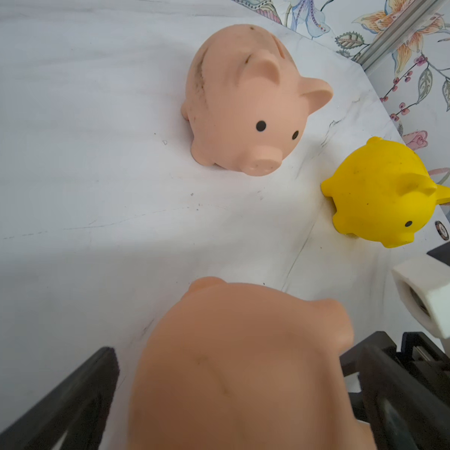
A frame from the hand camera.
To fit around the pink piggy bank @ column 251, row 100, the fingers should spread 10.3 cm.
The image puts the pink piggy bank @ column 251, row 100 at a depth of 17.6 cm.
